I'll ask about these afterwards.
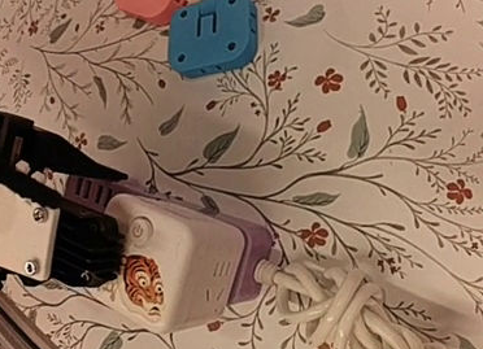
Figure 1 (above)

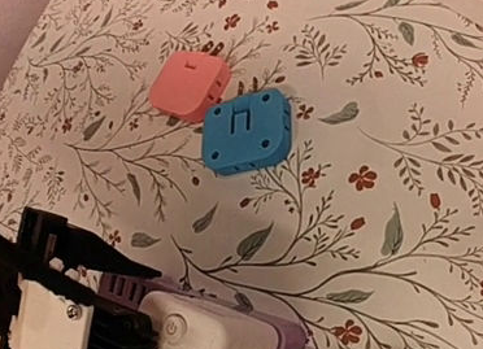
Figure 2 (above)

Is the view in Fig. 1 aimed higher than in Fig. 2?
no
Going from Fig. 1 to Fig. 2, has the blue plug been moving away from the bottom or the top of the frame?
the top
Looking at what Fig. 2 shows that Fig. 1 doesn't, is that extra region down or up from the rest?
up
